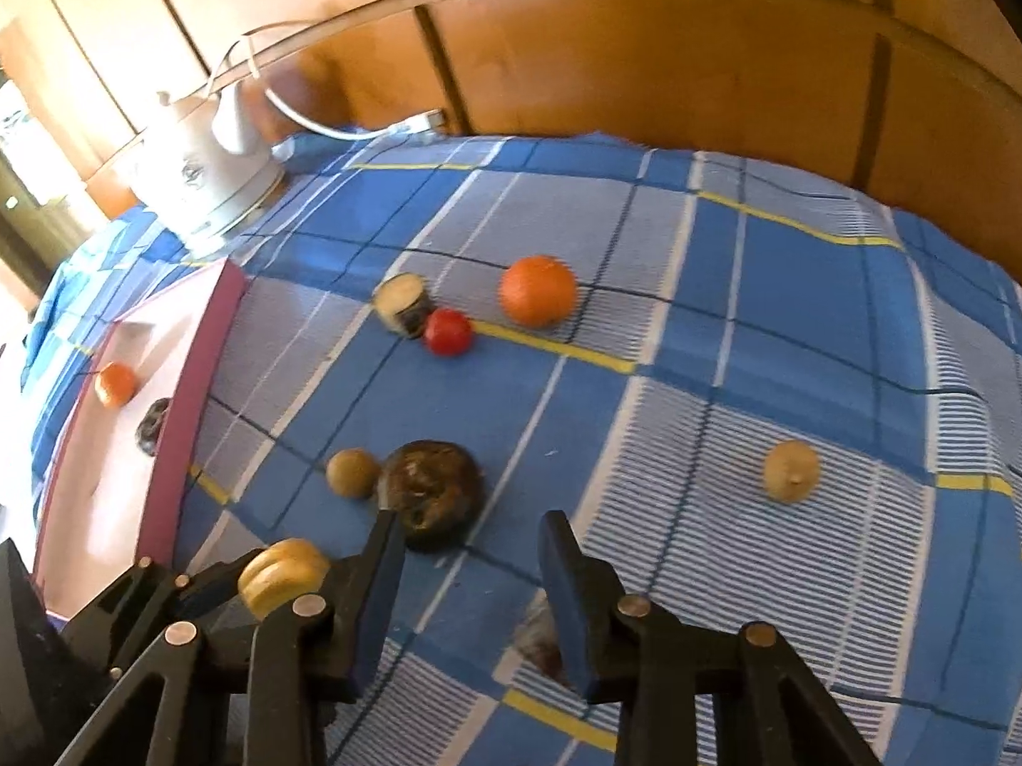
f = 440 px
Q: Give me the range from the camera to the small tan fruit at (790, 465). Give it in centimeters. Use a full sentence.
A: The depth of the small tan fruit at (790, 465) is 13.7cm.
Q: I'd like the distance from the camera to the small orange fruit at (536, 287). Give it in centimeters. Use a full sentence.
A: The camera's distance to the small orange fruit at (536, 287) comes out to 20.2cm.
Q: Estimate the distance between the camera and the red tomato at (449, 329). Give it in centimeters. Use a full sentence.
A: The depth of the red tomato at (449, 329) is 21.9cm.
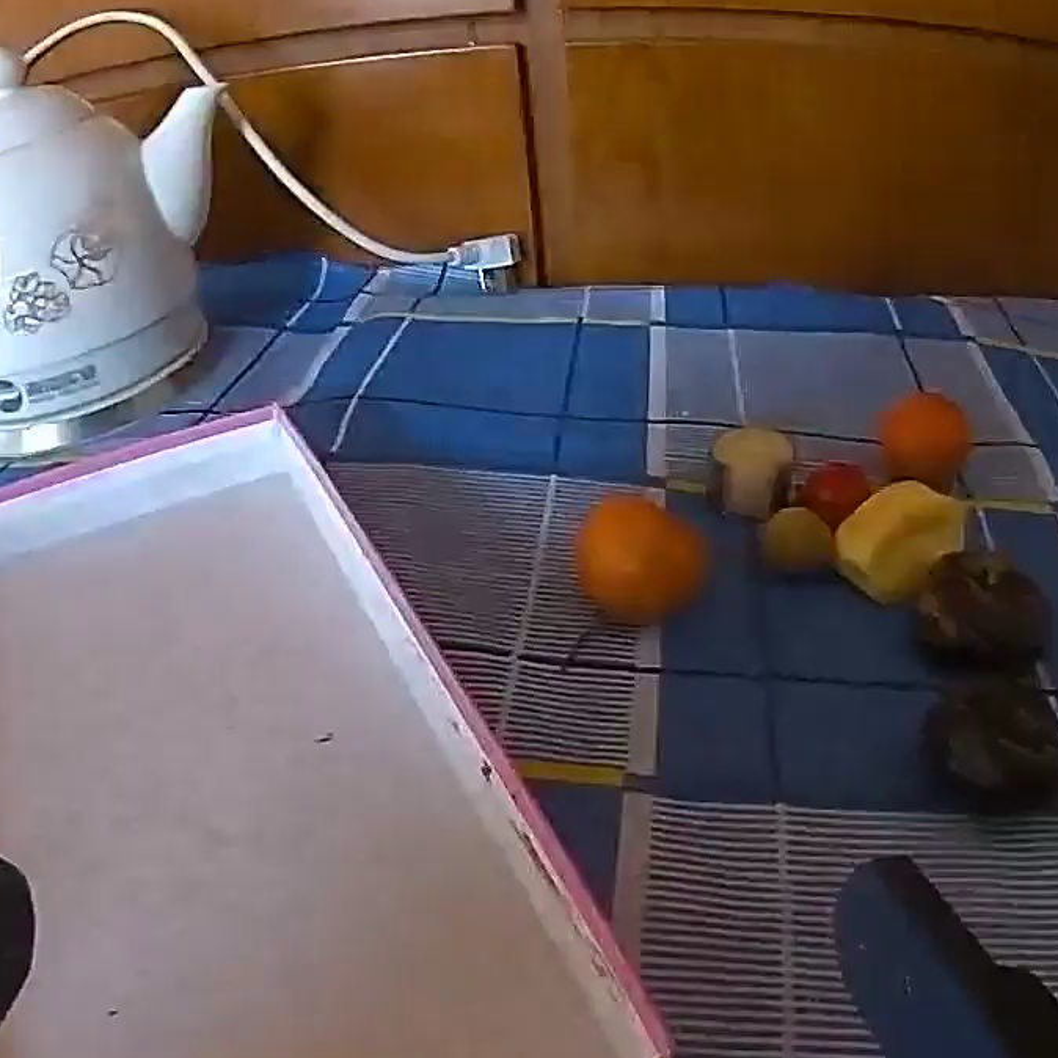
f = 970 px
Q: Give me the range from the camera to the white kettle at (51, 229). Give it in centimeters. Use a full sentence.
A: The depth of the white kettle at (51, 229) is 39.5cm.
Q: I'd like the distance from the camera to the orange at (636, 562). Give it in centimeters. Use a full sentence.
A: The camera's distance to the orange at (636, 562) comes out to 28.3cm.
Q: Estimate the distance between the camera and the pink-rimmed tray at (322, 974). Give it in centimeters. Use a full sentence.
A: The depth of the pink-rimmed tray at (322, 974) is 20.6cm.
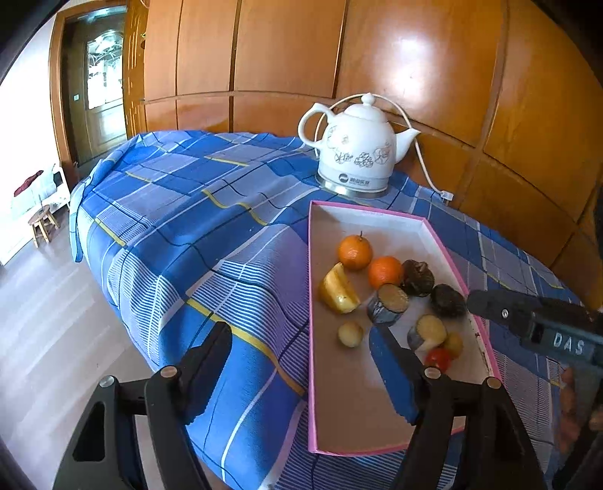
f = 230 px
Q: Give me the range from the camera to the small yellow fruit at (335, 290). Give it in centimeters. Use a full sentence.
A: The depth of the small yellow fruit at (335, 290) is 20.8cm.
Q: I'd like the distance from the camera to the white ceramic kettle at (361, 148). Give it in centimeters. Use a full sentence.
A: The camera's distance to the white ceramic kettle at (361, 148) comes out to 34.8cm.
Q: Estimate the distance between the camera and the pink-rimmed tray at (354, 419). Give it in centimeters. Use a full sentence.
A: The depth of the pink-rimmed tray at (354, 419) is 14.5cm.
